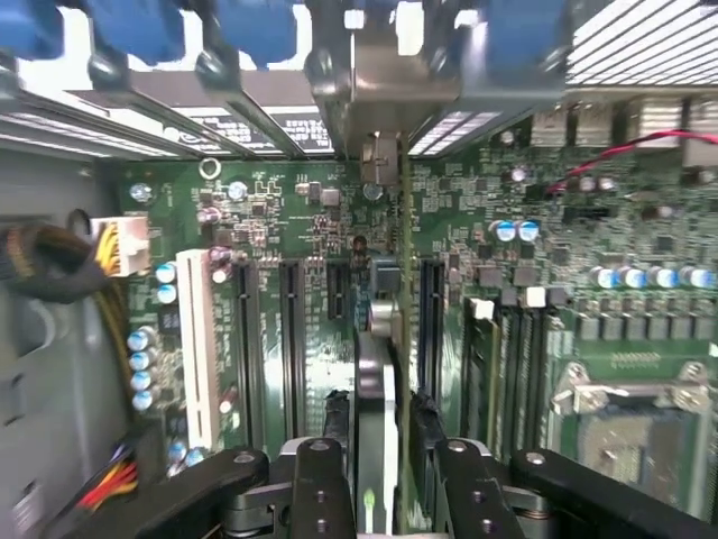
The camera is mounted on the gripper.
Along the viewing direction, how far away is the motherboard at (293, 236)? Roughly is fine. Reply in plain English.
In this image, the depth of the motherboard at (293, 236) is roughly 19 centimeters.
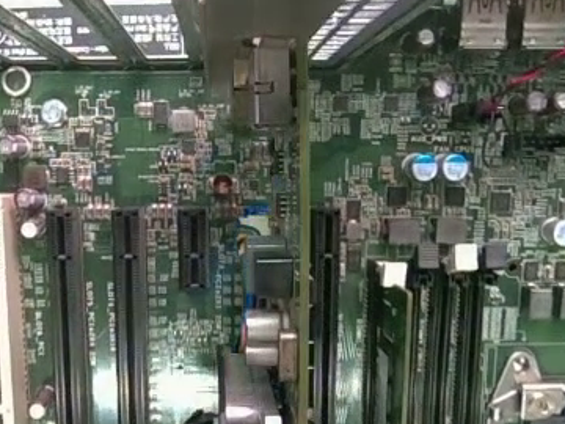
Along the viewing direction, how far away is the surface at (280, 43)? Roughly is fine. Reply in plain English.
In this image, the depth of the surface at (280, 43) is roughly 12 centimeters.
